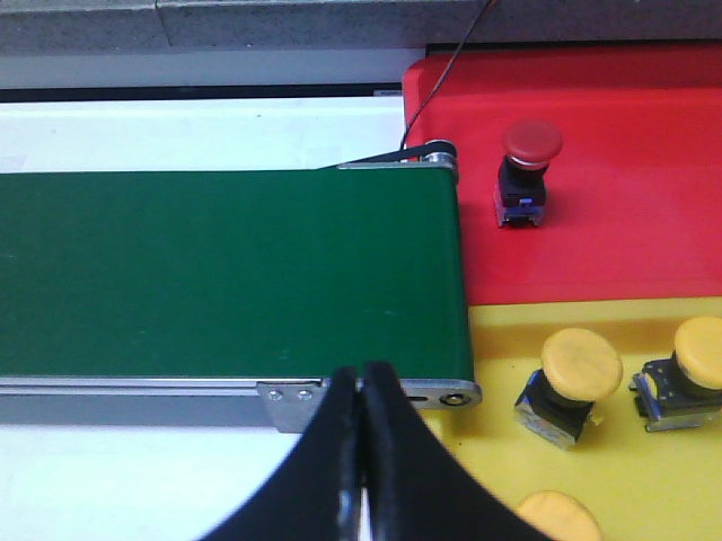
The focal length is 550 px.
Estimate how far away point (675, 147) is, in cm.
45.1
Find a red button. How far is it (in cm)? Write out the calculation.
Pixel: (533, 141)
Endpoints: (502, 141), (562, 141)
Span in pixels = 562 − 502 = 60 px
Real span ≈ 3.7 cm
Distance = focal length × real span ÷ span in pixels = 550 × 3.7 ÷ 60 = 33.9 cm
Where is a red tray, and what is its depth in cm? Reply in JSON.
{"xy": [630, 230], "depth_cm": 40.3}
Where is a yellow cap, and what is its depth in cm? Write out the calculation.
Pixel: (697, 338)
Endpoints: (698, 317), (698, 383)
Span in pixels = 383 − 317 = 66 px
Real span ≈ 3.3 cm
Distance = focal length × real span ÷ span in pixels = 550 × 3.3 ÷ 66 = 27.5 cm
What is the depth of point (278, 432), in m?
0.338
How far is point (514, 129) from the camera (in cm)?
36.7
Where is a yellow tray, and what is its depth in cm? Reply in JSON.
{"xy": [648, 485], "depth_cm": 30.3}
